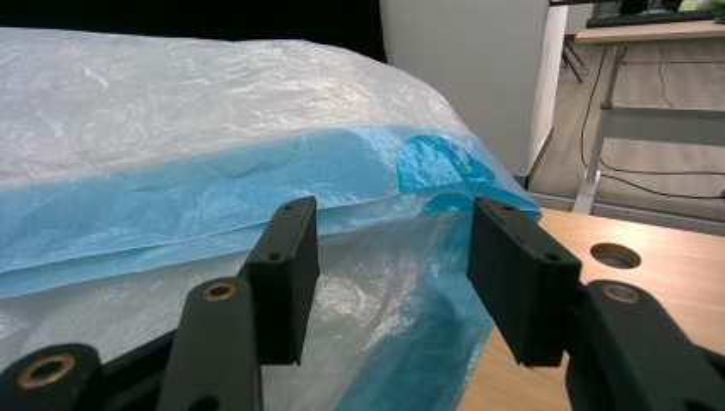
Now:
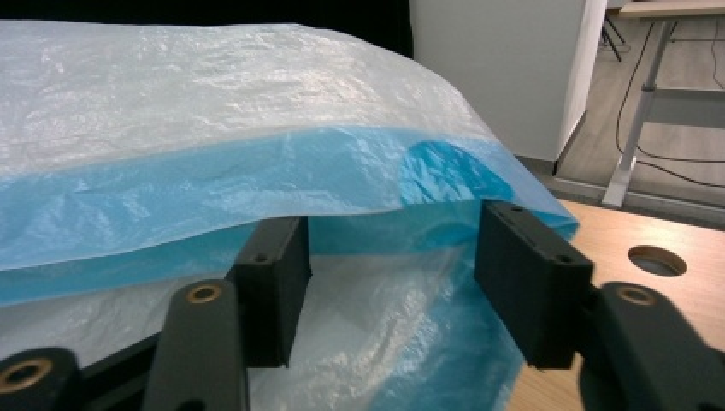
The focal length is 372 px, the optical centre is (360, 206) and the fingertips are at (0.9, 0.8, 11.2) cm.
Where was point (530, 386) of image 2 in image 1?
[505, 369]
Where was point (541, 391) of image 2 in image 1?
[515, 373]
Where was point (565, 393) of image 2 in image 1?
[542, 376]
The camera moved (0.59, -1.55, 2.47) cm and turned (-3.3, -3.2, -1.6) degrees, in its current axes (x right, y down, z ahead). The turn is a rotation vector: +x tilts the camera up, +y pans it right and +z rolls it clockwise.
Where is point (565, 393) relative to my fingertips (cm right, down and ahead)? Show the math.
Same point in image 1: (542, 376)
Lens distortion: small
With the camera's turn undone = (542, 376) rotated by (3.3, 3.2, 1.6) degrees = (559, 360)
Disparity in y = 360 - 393 = -33 px
Pixels from centre = 360 - 206 = 154 px
Depth = (focal length * move down - pixels from centre * move ahead) / disparity = (372 * (-1.55) - 154 * 2.47) / (-33) = (-576.6 - 380.38) / (-33) = -956.98 / (-33) = 29.0 cm
Right of the camera ~ 16.1 cm
Down from the camera ~ 14.7 cm
Offset = (right, down, depth) - fingertips = (16.1, 14.7, 29.0) - (0.9, 0.8, 11.2) = (15.2, 13.9, 17.8) cm
Between the fingers? no
